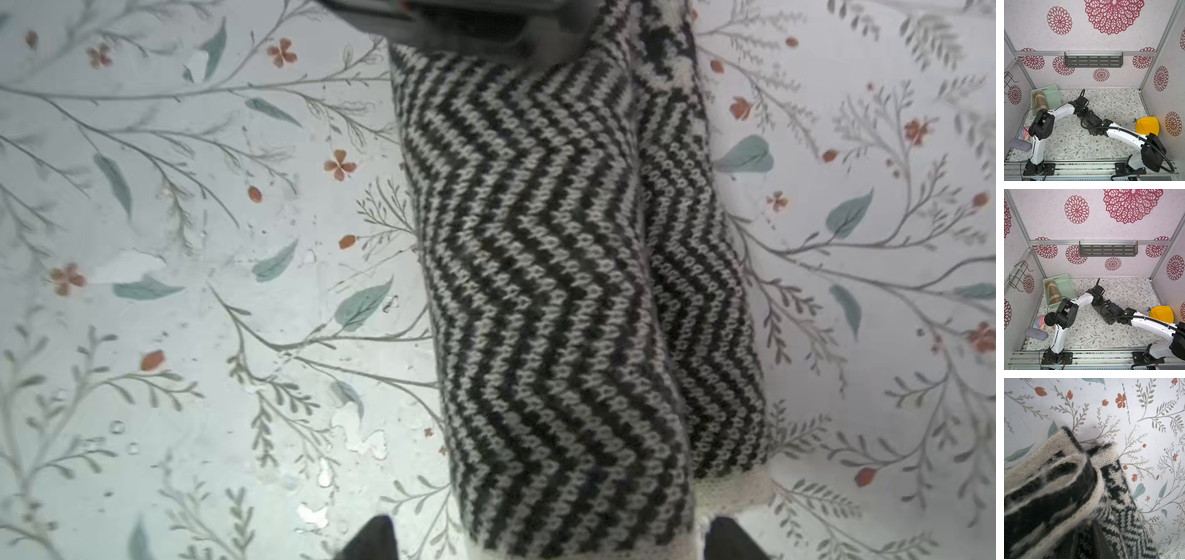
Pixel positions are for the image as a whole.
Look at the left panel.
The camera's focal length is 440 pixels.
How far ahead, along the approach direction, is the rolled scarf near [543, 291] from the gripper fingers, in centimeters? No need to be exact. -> 6 cm.
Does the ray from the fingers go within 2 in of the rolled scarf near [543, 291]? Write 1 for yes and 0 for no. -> 1
